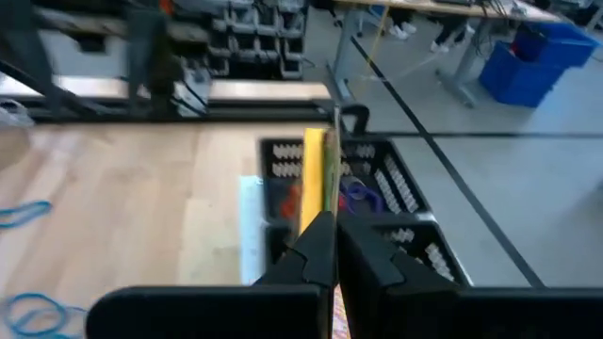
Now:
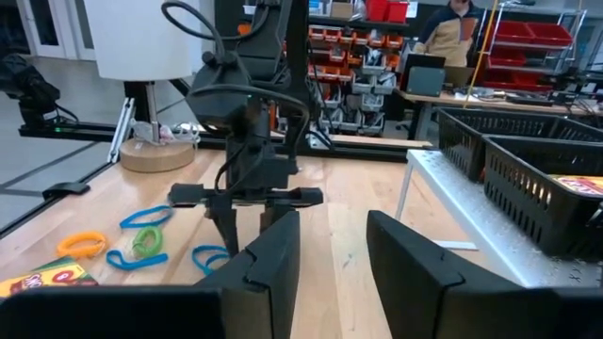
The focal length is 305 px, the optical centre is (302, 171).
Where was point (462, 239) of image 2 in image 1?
hidden
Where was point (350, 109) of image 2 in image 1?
[268, 8]
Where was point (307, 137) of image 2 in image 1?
[175, 103]
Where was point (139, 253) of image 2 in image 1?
out of view
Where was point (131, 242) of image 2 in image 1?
out of view
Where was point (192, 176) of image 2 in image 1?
[24, 177]
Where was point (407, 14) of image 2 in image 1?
out of view
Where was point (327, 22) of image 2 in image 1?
out of view
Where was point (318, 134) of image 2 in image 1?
[189, 97]
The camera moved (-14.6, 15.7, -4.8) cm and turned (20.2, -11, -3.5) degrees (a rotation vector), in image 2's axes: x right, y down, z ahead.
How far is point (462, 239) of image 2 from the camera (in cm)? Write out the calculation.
Same point in image 1: hidden, so can't triangulate
Depth by eye ≈ 45.2 cm
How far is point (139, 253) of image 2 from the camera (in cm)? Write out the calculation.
Same point in image 1: out of view, so can't triangulate
Depth by eye ≈ 37.2 cm
